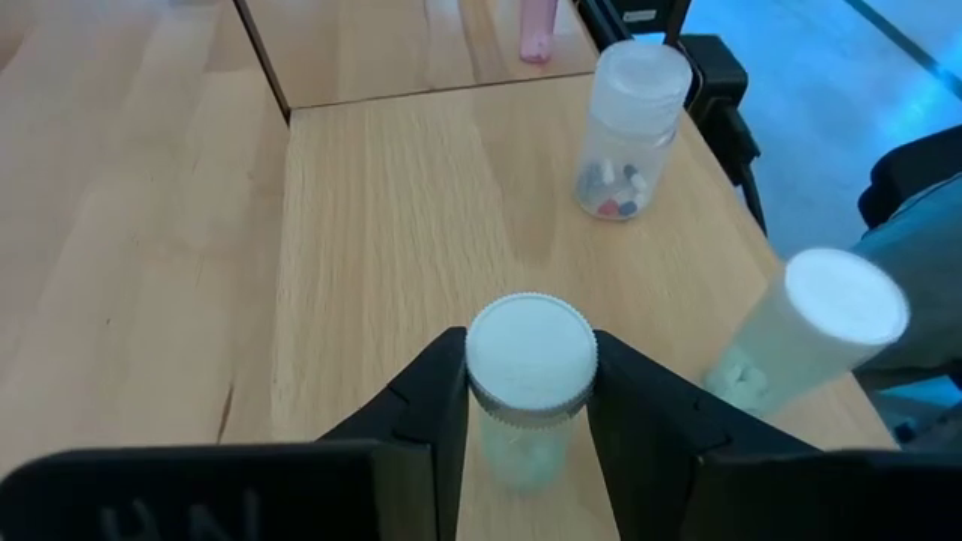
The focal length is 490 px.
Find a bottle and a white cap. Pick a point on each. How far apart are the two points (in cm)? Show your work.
Bottle: pixel (642, 72), depth ≈ 16.3 cm
White cap: pixel (532, 346), depth ≈ 9.8 cm
Offset in the image plane ≈ 9.3 cm
Depth offset = 16.3 - 9.8 = 6.5 cm
Total distance = sqrt(offset in the image plane^2 + depth offset^2) = sqrt(9.3^2 + 6.5^2) = 11.3 cm
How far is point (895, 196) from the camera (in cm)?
63.6
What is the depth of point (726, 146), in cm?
24.9
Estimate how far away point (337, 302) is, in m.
0.18
